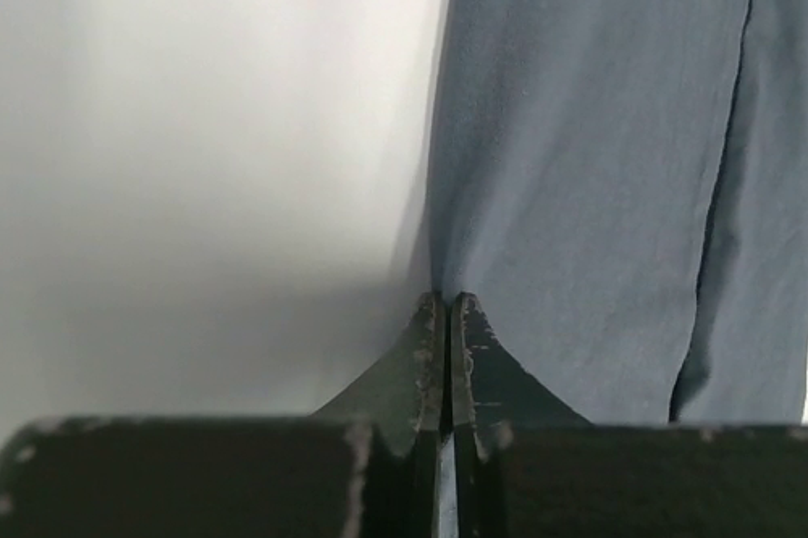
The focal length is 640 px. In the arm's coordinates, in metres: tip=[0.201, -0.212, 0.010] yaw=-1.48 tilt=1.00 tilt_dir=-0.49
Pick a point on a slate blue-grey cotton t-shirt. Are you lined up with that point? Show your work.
Slate blue-grey cotton t-shirt: at (629, 117)
Going straight down, the gripper lands at: (440, 301)
Gap right in the picture ~ 0.074 m
Gap up in the picture ~ 0.047 m
Picture right, in the arm's axes = (cos(yaw), sin(yaw)) = (cos(-1.48), sin(-1.48)) = (0.091, -0.996)
Picture up, in the arm's axes = (-sin(yaw), cos(yaw)) = (0.996, 0.091)
Move = gap right * picture right + gap up * picture up = 0.074 * (0.091, -0.996) + 0.047 * (0.996, 0.091) = (0.054, -0.069) m
Target = tip + move = (0.201, -0.212) + (0.054, -0.069) = (0.255, -0.281) m
Length of the move = sqrt(0.054**2 + (-0.069)**2) = 0.088 m
Lined up (within 0.02 m)? 0.088 >= 0.02, so no
